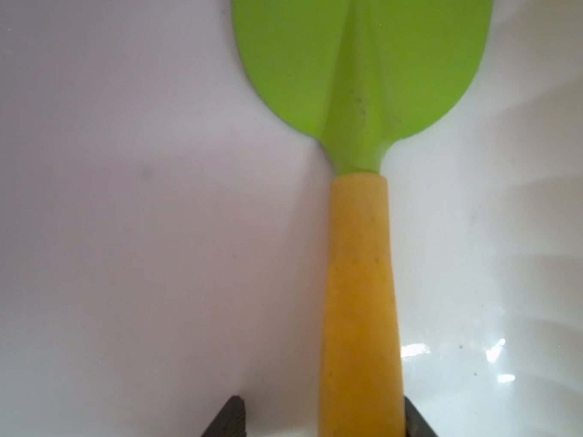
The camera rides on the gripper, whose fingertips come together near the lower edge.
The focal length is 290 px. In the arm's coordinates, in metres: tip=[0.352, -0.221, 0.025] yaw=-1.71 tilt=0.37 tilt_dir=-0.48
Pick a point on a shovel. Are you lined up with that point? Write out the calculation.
Shovel: at (359, 311)
Going straight down, the gripper lands at: (317, 414)
Gap right in the image ≈ 0.010 m
Gap up in the image ≈ 0.038 m
Image right, in the arm's axes = (cos(yaw), sin(yaw)) = (cos(-1.71), sin(-1.71)) = (-0.139, -0.990)
Image up, in the arm's axes = (-sin(yaw), cos(yaw)) = (0.990, -0.139)
Move = gap right × image right + gap up × image up = 0.010 × (-0.139, -0.990) + 0.038 × (0.990, -0.139) = (0.036, -0.015) m
Goal = tip + move = (0.352, -0.221) + (0.036, -0.015) = (0.388, -0.236) m
Length of the move = √(0.036² + (-0.015)²) = 0.039 m
Lined up (within 0.02 m)? 0.039 ≥ 0.02, so no
